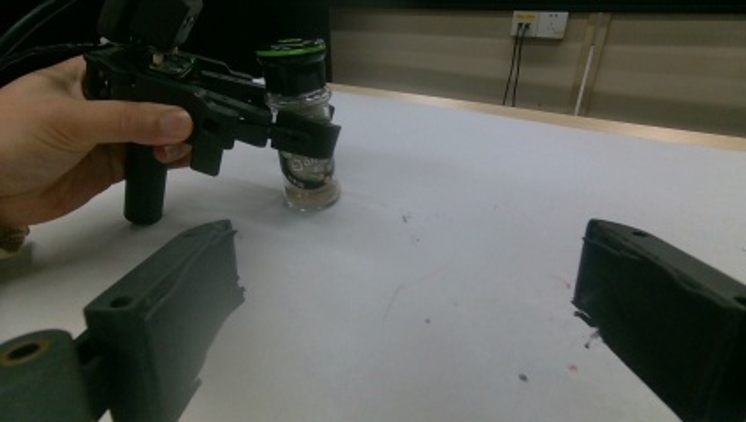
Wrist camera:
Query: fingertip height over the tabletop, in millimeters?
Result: 76 mm.
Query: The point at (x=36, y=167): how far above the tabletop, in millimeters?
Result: 67 mm.
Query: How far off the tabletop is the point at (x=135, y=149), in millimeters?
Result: 57 mm.
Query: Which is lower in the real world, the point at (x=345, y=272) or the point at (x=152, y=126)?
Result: The point at (x=345, y=272).
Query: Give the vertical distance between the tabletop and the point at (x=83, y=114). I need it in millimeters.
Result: 89 mm.
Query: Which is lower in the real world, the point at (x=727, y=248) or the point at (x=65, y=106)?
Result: The point at (x=727, y=248).
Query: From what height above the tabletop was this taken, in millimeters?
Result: 140 mm.
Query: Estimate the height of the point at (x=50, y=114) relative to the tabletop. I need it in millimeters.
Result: 91 mm.
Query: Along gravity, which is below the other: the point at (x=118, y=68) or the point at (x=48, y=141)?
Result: The point at (x=48, y=141).
